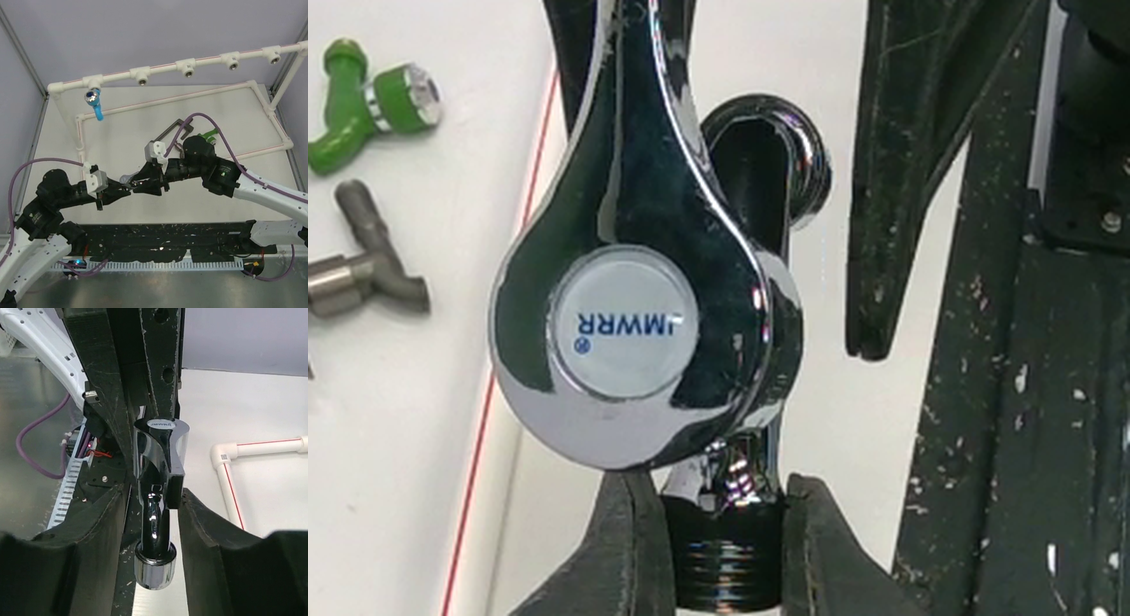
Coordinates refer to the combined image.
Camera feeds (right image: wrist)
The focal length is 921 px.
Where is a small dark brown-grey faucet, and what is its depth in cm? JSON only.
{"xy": [346, 283], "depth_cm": 48.2}
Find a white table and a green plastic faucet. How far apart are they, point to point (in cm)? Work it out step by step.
White table: pixel (351, 517), depth ≈ 43.2 cm
Green plastic faucet: pixel (373, 101), depth ≈ 54.9 cm
Difference across the image ≈ 23.6 cm
Depth difference = 54.9 - 43.2 = 11.7 cm
Distance = √(difference across the image² + depth difference²) = √(23.6² + 11.7²) = 26.3 cm
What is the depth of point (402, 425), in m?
0.458
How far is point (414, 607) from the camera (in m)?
0.407
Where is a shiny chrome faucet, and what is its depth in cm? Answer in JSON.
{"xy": [642, 318], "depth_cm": 10.6}
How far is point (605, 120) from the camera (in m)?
0.110
